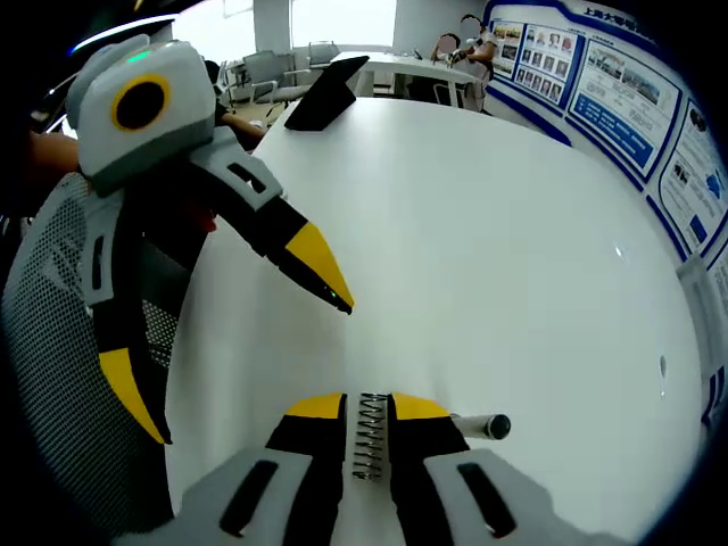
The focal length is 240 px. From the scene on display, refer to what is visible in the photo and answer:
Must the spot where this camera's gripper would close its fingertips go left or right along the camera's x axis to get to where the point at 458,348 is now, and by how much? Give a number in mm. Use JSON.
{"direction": "right", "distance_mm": 56}

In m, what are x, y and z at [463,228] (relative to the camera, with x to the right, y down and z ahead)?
(0.089, -0.050, 0.209)

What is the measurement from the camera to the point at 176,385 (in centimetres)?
11.8

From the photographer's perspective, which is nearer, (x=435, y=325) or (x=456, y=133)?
(x=435, y=325)

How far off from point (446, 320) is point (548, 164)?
1.484 feet

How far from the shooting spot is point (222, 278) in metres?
0.168

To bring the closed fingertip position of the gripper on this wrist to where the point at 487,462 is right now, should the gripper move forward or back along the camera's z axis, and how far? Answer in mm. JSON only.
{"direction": "back", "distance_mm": 78}

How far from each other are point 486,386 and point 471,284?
0.078 m

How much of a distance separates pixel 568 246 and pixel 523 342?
0.538 feet

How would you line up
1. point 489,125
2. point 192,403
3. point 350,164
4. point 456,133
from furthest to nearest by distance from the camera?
point 489,125 → point 456,133 → point 350,164 → point 192,403

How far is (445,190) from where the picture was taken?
24.0cm

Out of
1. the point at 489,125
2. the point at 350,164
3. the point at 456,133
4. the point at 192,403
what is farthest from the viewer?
the point at 489,125

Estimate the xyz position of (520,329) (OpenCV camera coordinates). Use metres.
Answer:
(0.117, 0.037, 0.156)

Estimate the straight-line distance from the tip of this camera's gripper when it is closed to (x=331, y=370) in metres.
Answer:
0.030

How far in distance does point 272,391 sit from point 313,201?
172 mm

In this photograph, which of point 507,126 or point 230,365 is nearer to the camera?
point 230,365

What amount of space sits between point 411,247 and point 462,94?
2.294 meters

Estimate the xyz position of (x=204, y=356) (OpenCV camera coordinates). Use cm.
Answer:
(-11.5, 5.3, 13.3)

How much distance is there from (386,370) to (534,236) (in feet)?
0.696

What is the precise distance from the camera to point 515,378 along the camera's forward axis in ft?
0.445

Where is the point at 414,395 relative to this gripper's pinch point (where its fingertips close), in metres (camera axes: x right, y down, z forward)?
(0.024, 0.007, 0.006)

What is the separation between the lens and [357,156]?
271mm

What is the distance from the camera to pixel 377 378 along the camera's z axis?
0.447ft

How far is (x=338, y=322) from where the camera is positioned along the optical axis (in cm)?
15.5

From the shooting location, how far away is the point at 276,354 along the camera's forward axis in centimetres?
14.0

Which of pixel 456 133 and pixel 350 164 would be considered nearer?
pixel 350 164

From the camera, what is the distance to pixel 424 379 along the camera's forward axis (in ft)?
0.448
